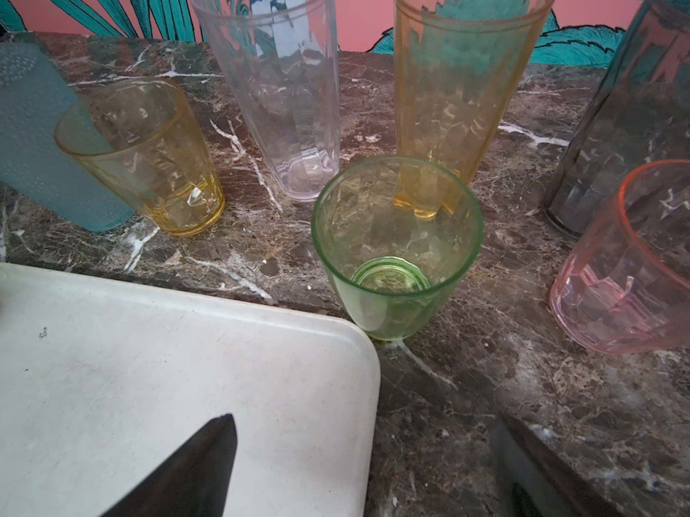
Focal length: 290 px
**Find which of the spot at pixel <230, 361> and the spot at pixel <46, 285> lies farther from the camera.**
spot at pixel <46, 285>

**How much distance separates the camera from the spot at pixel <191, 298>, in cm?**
22.4

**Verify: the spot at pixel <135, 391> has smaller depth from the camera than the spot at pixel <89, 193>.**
yes

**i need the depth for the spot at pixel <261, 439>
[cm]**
17.7

